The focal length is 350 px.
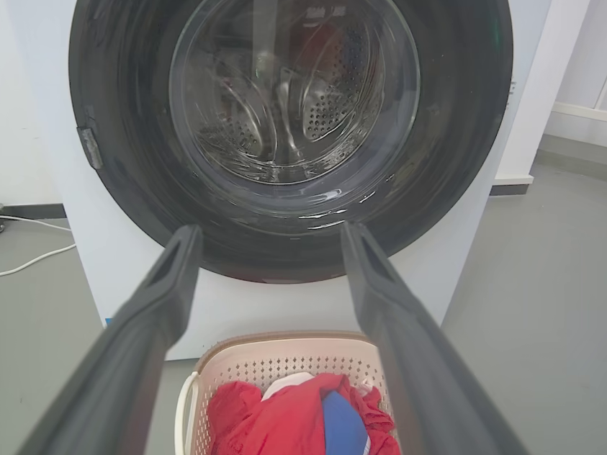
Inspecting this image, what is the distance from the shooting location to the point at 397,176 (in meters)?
0.475

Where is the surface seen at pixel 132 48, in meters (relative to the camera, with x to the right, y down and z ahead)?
(-0.176, -0.183, 0.343)

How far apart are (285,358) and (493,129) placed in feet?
1.437

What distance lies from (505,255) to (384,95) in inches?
29.69

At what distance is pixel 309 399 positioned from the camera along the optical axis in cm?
47.6

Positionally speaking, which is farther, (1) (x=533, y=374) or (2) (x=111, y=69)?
(1) (x=533, y=374)

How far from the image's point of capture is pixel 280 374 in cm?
57.9

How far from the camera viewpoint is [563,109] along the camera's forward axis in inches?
66.95

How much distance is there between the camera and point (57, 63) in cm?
35.2

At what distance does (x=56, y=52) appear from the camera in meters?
0.346

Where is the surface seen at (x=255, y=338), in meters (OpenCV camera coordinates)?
(-0.074, 0.169, 0.544)

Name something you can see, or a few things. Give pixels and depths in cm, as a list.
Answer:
- door (118, 104): 36.6 cm

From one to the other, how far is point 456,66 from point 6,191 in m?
1.220

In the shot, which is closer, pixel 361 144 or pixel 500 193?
pixel 361 144

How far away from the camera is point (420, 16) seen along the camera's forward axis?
1.218ft

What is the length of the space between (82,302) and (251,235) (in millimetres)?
556

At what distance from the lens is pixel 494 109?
0.418 meters

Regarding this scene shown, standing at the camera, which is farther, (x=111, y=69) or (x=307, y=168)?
(x=307, y=168)
